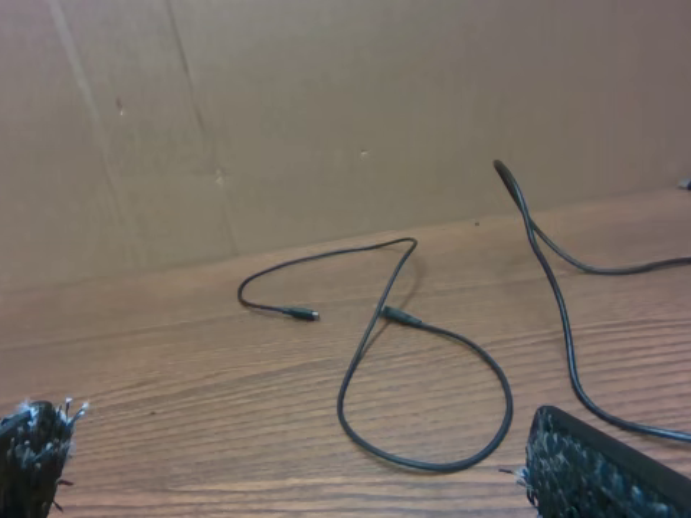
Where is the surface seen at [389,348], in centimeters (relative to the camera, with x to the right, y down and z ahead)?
(3.7, 7.8, 41.0)

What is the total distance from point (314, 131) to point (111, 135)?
26.4 centimetres

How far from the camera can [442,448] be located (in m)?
0.310

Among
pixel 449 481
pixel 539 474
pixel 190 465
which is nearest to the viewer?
pixel 539 474

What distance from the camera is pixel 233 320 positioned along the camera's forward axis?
1.633 ft

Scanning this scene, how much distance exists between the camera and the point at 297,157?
0.593 metres

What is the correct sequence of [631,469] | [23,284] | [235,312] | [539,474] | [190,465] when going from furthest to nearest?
[23,284] > [235,312] > [190,465] > [539,474] > [631,469]

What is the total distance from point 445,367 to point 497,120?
1.102 feet

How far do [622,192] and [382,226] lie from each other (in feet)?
0.988

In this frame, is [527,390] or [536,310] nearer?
[527,390]

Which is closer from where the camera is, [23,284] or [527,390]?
[527,390]

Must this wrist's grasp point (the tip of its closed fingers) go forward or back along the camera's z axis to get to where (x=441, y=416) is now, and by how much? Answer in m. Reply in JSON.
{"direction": "forward", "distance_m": 0.239}

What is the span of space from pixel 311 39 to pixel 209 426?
429 mm

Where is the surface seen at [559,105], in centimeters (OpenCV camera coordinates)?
(24.9, -18.0, 56.9)

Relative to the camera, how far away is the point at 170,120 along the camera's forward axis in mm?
572

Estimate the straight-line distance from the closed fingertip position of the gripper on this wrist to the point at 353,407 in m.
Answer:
0.271

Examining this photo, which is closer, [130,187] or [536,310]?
[536,310]

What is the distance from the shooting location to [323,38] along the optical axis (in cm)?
53.4

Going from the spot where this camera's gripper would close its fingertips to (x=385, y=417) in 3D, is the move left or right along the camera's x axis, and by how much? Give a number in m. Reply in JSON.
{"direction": "right", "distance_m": 0.037}

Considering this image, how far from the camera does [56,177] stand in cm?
60.0

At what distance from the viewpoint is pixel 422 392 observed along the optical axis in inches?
14.09

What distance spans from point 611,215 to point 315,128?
14.23 inches

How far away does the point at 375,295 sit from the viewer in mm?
493

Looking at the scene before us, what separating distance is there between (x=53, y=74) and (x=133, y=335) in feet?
1.124

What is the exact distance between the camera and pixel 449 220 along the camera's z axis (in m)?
0.631

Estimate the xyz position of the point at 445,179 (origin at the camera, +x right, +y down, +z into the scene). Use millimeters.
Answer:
(125, -102, 607)

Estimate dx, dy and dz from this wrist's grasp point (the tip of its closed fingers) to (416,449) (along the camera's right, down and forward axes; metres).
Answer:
(0.055, 0.091, 0.217)
